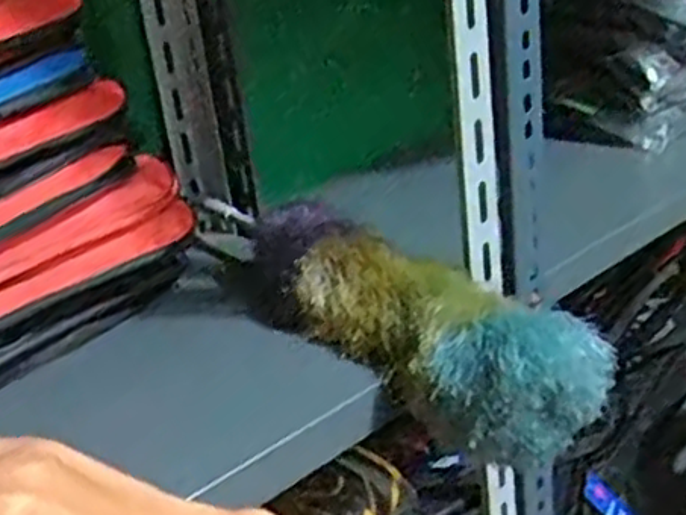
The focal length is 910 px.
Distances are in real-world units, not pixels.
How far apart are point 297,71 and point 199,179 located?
0.169m

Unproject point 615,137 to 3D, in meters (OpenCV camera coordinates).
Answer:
(0.338, -0.149, 1.139)

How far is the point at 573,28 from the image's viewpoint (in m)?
1.088

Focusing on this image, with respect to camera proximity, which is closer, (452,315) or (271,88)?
(452,315)

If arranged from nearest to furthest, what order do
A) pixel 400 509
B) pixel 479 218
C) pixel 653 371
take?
pixel 479 218
pixel 400 509
pixel 653 371

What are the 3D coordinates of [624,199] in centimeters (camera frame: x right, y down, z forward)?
(45.7, -9.5, 148.9)

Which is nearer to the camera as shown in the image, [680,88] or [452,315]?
[452,315]

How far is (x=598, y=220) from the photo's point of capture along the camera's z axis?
1.545m

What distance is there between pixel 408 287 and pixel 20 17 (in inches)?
15.21

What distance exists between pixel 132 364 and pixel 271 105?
0.338m

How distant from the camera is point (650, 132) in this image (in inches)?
44.41

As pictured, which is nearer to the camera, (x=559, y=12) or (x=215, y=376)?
(x=215, y=376)

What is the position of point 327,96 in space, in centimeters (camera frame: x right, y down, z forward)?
(-1.6, -16.5, 93.3)

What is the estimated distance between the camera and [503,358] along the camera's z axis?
1.985ft

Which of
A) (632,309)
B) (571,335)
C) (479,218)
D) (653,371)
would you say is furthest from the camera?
(632,309)

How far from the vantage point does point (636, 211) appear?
1517mm

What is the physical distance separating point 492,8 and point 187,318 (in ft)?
1.173

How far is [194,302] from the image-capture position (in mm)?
794

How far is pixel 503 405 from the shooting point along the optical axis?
0.601 m

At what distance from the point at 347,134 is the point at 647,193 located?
707 mm

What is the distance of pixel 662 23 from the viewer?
3.449 feet

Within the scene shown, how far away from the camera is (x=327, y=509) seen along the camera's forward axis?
82.8 centimetres

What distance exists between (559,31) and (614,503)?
596mm
